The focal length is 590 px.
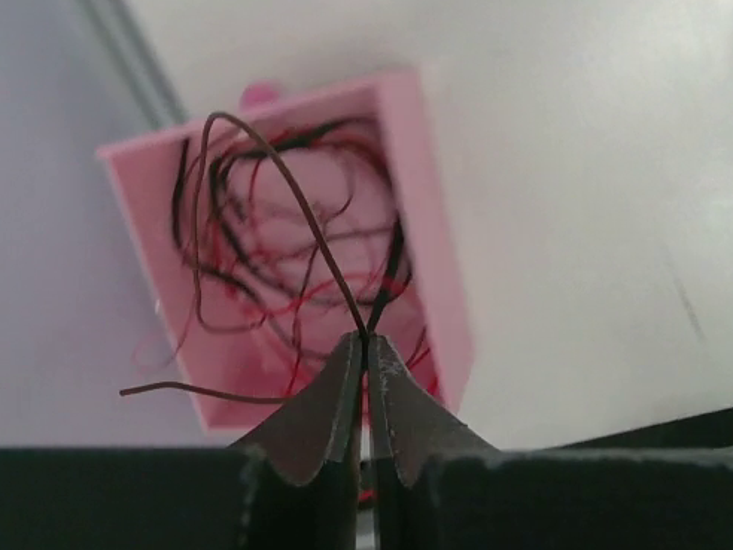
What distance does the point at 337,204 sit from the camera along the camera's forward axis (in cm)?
33.3

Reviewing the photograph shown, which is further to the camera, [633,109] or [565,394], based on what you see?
[565,394]

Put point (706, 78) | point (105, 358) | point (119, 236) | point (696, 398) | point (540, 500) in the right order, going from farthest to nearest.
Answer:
point (119, 236)
point (105, 358)
point (696, 398)
point (706, 78)
point (540, 500)

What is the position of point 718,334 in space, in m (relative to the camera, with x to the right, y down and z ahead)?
(0.180, 0.030, 0.294)

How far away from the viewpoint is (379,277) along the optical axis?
0.340m

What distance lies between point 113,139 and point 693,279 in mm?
368

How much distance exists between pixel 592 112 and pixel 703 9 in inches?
2.35

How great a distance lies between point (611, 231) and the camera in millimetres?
294

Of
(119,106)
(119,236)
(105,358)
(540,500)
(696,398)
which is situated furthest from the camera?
(119,106)

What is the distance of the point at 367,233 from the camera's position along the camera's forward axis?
33.3 cm

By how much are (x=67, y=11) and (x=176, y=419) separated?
28.7cm

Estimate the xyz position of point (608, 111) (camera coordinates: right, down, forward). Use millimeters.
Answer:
(114, -77, 274)

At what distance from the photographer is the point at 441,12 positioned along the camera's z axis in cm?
28.2

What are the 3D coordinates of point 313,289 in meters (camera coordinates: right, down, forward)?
(-0.032, 0.009, 0.356)

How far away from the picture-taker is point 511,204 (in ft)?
1.003

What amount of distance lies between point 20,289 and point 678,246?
13.41 inches

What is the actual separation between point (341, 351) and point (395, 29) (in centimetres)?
21.7

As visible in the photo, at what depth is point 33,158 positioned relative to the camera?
0.345 m

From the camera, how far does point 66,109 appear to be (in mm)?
377

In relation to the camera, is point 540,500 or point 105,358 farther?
point 105,358

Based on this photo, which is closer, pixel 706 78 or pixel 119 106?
pixel 706 78

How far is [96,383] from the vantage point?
0.330 meters

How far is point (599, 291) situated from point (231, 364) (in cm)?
21.4
